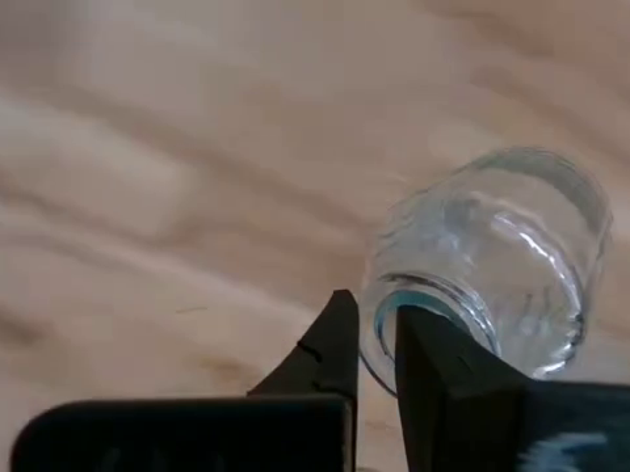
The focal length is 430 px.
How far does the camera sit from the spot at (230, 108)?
16.2 cm or so.

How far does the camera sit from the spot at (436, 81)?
15.6 cm or so.

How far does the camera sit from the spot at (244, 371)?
21.4 cm or so.

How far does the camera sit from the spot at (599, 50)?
15.0 cm or so.

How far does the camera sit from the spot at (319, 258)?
18.7 cm or so.

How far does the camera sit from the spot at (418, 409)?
7.8 cm or so.

